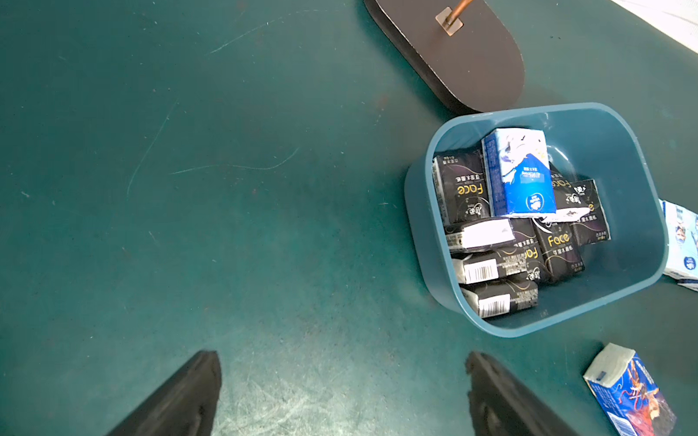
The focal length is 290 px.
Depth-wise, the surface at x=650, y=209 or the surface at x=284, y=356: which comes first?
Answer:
The surface at x=284, y=356
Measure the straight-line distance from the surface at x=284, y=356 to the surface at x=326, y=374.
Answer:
3.7 cm
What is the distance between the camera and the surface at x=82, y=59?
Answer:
22.4 cm
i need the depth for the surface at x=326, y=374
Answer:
23.9 cm
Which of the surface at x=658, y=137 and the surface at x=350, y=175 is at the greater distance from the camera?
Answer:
The surface at x=658, y=137
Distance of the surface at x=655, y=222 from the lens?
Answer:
27.8 cm
